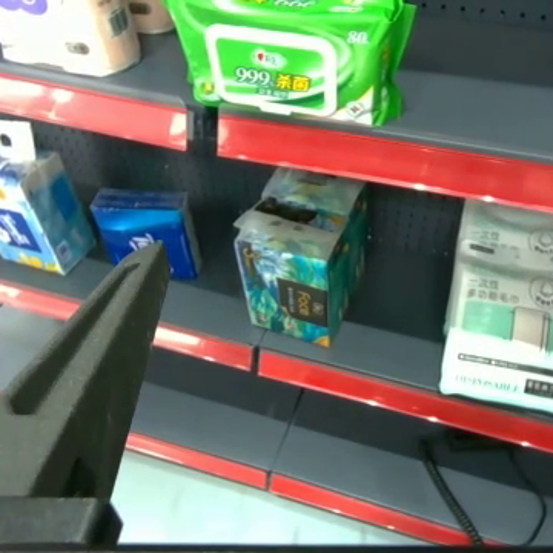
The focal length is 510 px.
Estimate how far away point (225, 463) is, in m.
1.046
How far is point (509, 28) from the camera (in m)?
0.625
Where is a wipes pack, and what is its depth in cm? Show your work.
Location: (289, 56)
Edge pixels: (189, 62), (398, 62)
Size in the image = 398 - 189 = 209 px
True size: about 18.7 cm
Depth = focal length * true size / size in the image = 510 * 18.7 / 209 = 45.6 cm
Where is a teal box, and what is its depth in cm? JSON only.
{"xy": [303, 229], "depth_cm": 66.5}
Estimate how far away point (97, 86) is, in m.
0.509
